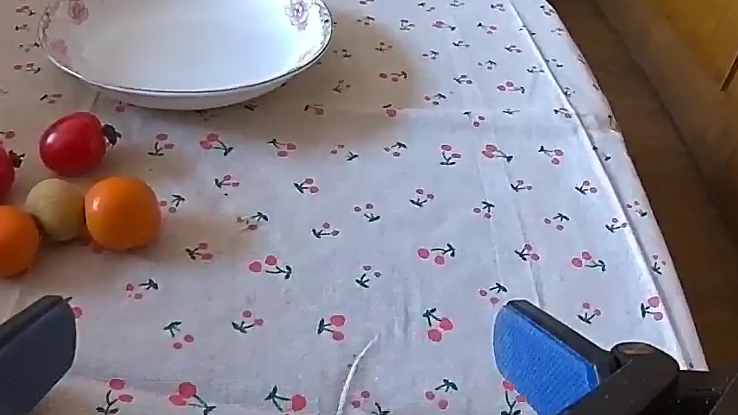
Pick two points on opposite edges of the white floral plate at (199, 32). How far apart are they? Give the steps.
Physical size ≈ 18.2 cm
Opposite edges: (42, 46), (331, 22)
Size in the image = √((331 − 42)² + (46 − 22)²) = 290 px
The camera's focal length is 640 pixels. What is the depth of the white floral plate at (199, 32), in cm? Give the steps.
Depth = focal length × physical size / size in the image = 640 × 18.2 / 290 = 40.2 cm
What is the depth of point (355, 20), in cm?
47.6
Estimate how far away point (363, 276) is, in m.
0.290
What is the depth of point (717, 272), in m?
0.653
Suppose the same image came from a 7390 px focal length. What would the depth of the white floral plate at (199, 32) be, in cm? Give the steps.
Depth = focal length × physical size / size in the image = 7390 × 18.2 / 290 = 463.8 cm
